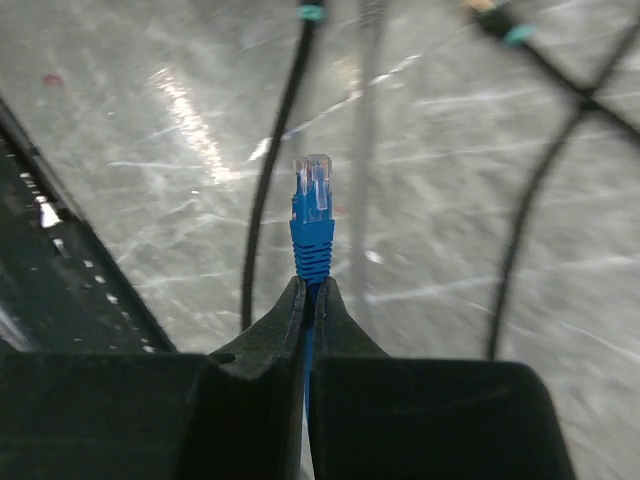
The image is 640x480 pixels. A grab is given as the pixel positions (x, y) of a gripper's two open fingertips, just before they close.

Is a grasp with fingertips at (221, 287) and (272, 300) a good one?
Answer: Yes

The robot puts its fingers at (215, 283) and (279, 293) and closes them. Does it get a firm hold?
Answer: Yes

